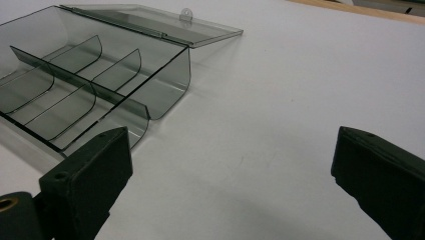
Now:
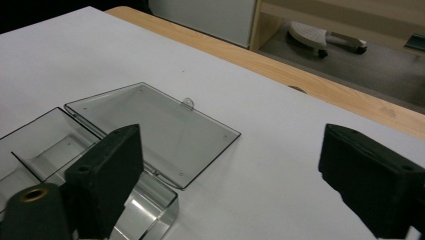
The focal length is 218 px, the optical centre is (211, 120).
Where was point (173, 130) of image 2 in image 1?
[175, 33]
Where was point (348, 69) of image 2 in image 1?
hidden
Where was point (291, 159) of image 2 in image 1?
[296, 45]
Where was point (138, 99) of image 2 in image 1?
[136, 16]
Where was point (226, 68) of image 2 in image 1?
out of view
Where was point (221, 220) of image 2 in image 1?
[233, 88]
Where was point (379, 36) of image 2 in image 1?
out of view
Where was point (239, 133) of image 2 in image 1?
[241, 31]
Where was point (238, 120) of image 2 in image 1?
[238, 24]
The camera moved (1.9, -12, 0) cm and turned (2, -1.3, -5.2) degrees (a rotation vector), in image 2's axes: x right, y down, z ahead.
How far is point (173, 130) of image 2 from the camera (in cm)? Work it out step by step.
Match in image 1: (175, 33)
Lens distortion: small
With the camera's turn undone = (175, 33) rotated by (-2, 1.3, 5.2) degrees = (188, 39)
Disparity in y = 39 - 130 = -91 px
Pixels from centre = 39 - 120 = -81 px
Depth = (focal length * move down - pixels from centre * move ahead) / disparity = (218 * (-12) - (-81) * 0) / (-91) = (-2616 - 0) / (-91) = -2616 / (-91) = 28.7 cm
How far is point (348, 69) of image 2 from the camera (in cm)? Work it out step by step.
Match in image 1: hidden, so can't triangulate
Estimated depth ≈ 147.4 cm
